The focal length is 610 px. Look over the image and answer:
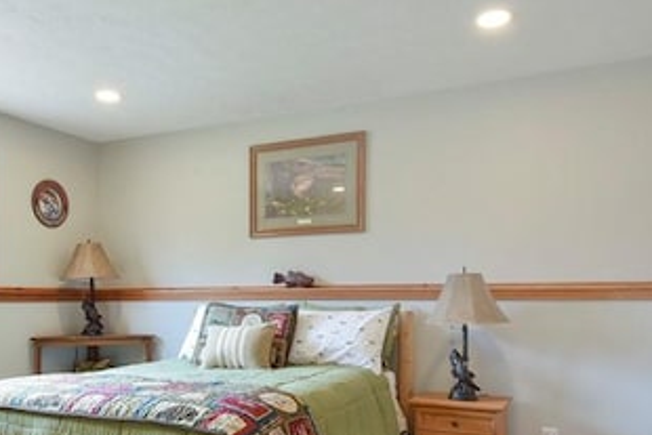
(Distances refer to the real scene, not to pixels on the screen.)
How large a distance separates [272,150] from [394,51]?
4.20ft

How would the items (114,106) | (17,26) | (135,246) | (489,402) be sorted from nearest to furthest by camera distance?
1. (17,26)
2. (489,402)
3. (114,106)
4. (135,246)

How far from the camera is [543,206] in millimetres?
3525

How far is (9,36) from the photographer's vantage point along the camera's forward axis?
2.80 metres

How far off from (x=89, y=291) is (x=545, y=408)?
323 centimetres

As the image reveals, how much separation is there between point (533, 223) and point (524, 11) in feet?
3.92

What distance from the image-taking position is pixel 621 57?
11.2 feet

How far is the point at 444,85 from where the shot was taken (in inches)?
147

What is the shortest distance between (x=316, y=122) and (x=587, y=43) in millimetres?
1624

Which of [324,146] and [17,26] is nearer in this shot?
[17,26]

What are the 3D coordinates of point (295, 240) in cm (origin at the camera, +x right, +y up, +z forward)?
(-22, -16, 407)

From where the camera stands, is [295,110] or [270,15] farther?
[295,110]

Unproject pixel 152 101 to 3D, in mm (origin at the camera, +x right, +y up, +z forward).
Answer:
(-1106, 723, 3833)

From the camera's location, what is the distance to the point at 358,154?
3959mm

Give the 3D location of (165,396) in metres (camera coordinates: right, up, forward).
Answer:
(-0.58, -0.65, 2.10)

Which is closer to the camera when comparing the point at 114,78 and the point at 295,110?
the point at 114,78

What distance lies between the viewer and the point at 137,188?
15.1 ft

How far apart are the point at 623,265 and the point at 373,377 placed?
1425 mm

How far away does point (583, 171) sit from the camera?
3.48 meters

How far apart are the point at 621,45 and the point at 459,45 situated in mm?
791

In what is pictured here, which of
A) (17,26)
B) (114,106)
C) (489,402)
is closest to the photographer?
(17,26)

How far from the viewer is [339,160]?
13.2 feet

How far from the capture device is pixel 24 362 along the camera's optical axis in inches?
153
